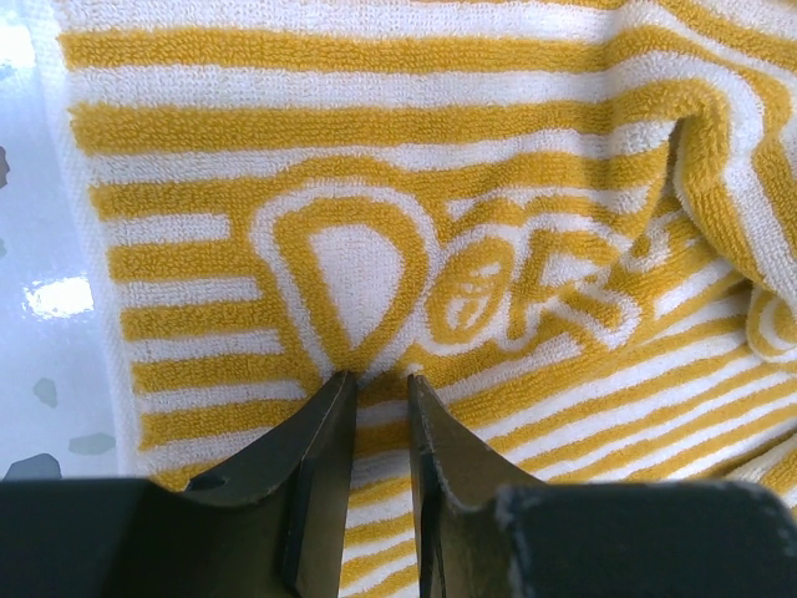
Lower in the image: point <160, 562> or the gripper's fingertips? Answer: Point <160, 562>.
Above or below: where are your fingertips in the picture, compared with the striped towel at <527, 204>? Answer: Below.
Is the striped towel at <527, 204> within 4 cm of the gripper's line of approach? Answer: No.
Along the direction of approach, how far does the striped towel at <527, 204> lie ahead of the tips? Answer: 4.1 cm.
